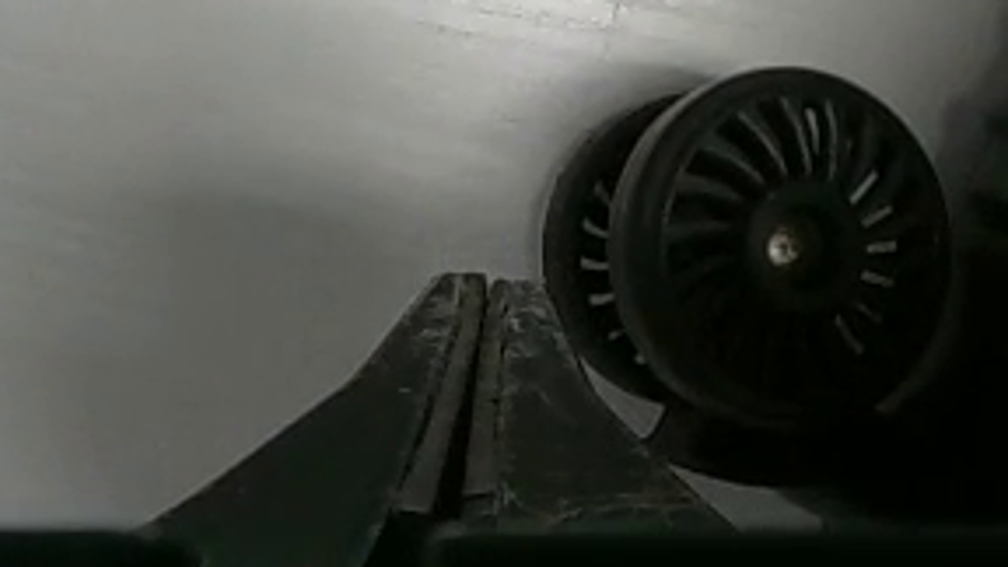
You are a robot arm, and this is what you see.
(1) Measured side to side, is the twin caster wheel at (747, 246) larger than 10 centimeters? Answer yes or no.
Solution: No
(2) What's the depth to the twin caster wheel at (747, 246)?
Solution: 7.5 inches
